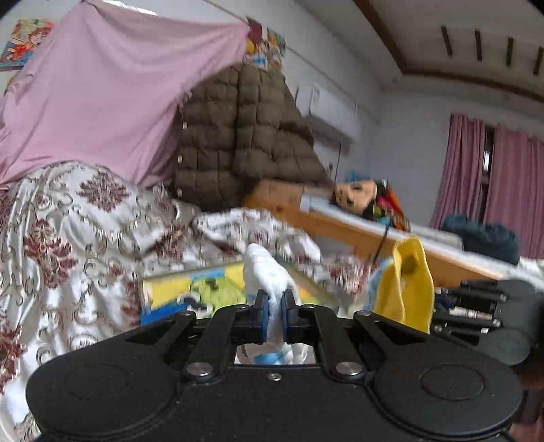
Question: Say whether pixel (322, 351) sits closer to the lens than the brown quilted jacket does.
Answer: Yes

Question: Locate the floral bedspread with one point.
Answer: (68, 238)

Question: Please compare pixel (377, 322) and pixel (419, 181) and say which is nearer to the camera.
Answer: Pixel (377, 322), I think.

